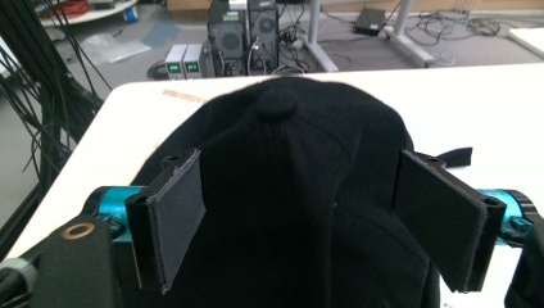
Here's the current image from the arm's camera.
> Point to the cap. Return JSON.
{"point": [302, 193]}
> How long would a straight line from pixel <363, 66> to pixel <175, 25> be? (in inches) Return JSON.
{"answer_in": 58.3}
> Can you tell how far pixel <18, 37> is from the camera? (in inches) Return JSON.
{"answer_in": 31.5}
